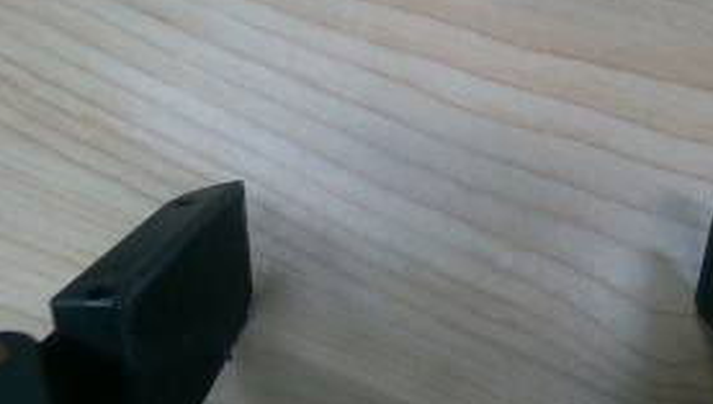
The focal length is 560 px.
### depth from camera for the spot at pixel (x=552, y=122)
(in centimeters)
11.5 centimeters

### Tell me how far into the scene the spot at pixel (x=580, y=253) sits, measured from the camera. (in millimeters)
102 millimeters

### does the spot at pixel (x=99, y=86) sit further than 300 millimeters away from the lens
no

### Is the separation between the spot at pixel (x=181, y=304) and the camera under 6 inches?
yes

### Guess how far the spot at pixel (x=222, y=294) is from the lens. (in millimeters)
83 millimeters

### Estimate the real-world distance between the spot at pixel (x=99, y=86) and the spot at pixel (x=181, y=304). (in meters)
0.079 meters

